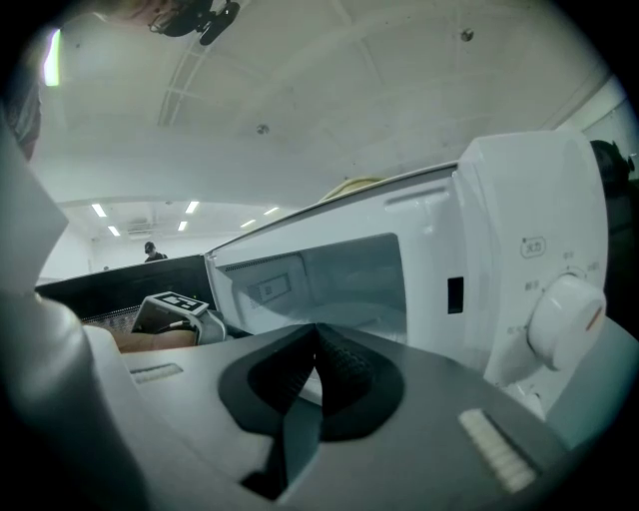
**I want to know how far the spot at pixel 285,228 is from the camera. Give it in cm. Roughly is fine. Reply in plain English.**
The camera sees the spot at pixel 285,228 at a depth of 13 centimeters.

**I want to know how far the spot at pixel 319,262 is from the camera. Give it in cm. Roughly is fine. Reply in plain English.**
The camera sees the spot at pixel 319,262 at a depth of 43 centimeters.

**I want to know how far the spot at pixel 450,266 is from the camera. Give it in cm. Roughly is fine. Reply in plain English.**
The camera sees the spot at pixel 450,266 at a depth of 7 centimeters.

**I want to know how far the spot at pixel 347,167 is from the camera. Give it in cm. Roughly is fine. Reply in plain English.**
The camera sees the spot at pixel 347,167 at a depth of 374 centimeters.

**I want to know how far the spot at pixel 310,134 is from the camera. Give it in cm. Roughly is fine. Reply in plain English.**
The camera sees the spot at pixel 310,134 at a depth of 260 centimeters.

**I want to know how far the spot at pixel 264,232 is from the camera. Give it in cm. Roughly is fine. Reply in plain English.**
The camera sees the spot at pixel 264,232 at a depth of 14 centimeters.

